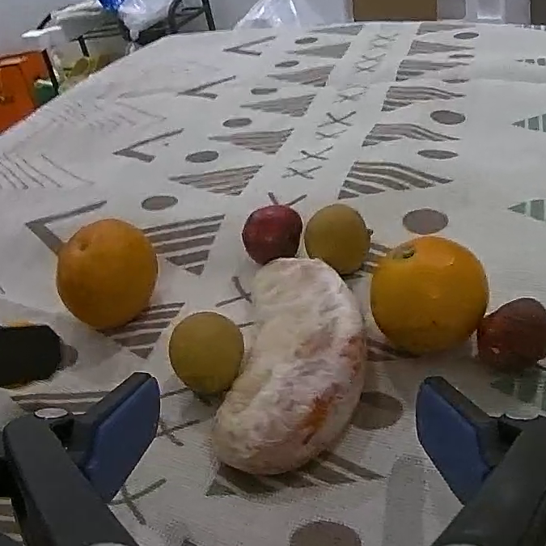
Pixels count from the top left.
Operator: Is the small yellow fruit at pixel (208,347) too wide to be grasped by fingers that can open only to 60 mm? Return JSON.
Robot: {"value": false}
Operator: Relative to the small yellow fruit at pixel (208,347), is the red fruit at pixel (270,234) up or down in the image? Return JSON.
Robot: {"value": "up"}
